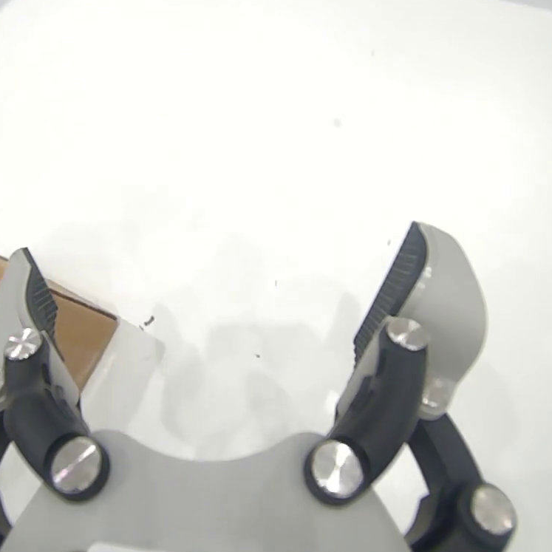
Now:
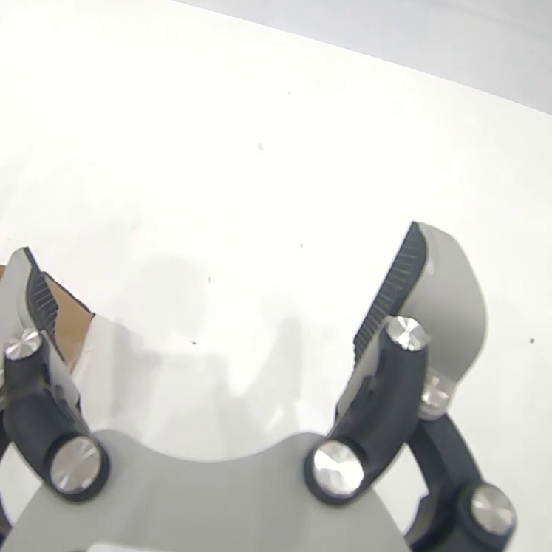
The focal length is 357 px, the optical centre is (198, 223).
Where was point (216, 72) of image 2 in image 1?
[286, 39]
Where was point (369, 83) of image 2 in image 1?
[482, 31]
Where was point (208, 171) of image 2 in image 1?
[275, 157]
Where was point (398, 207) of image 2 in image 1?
[523, 192]
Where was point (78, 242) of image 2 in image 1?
[135, 241]
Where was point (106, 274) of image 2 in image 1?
[162, 276]
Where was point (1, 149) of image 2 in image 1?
[63, 146]
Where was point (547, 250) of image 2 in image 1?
out of view
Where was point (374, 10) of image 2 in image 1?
out of view
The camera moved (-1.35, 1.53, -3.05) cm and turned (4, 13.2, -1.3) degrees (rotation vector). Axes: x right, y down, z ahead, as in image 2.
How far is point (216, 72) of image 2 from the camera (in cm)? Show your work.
Same point in image 1: (286, 39)
Lens distortion: small
Corrected for the turn = (286, 39) rotated by (-4, -13.2, 1.3) degrees = (204, 75)
Shift in x = 204 − 216 = -12 px
Pixels from centre = 204 − 198 = 6 px
Depth = (focal length × move right − pixels from centre × move ahead) ÷ shift = (357 × (-1.35) − 6 × (-3.05)) ÷ (-12) = (-481.95 − (-18.3)) ÷ (-12) = -463.65 ÷ (-12) = 38.6 cm
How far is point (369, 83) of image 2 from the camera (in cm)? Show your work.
Same point in image 1: (482, 31)
Lens distortion: too large to triangulate
Estimated depth ≈ 37.5 cm
